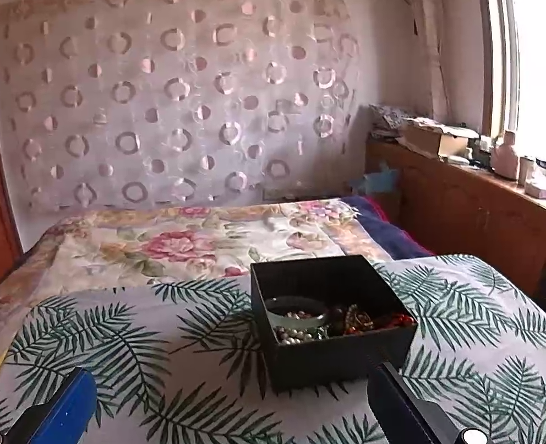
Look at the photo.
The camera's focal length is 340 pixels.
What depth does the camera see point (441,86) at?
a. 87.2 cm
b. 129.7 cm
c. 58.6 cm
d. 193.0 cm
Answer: d
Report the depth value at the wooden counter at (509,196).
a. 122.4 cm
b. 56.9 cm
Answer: a
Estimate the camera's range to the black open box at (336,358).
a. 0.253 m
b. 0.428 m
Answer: a
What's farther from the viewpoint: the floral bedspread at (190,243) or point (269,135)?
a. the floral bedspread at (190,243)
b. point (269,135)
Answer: b
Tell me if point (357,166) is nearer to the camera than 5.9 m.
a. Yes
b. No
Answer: a
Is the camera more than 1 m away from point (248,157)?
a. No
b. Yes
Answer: b
